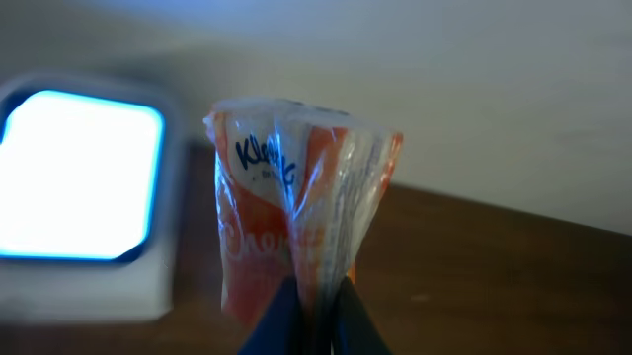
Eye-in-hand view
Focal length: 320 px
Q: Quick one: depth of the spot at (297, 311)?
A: Around 7.6 centimeters.
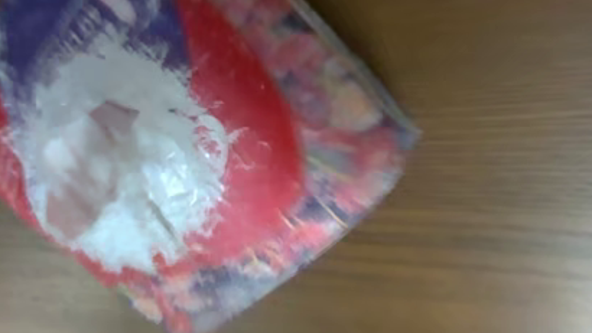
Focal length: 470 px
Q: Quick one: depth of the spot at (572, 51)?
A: Around 15.6 centimeters.
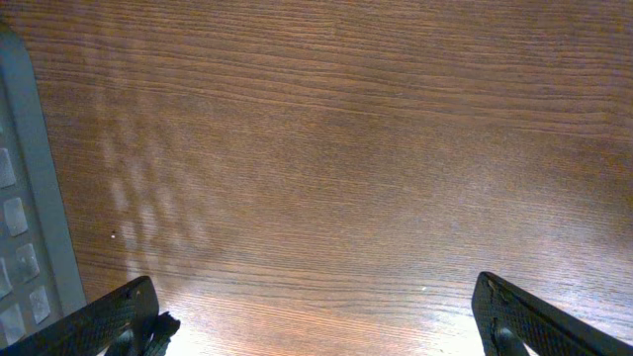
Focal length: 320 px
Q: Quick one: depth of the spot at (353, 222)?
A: Around 26.0 centimeters.
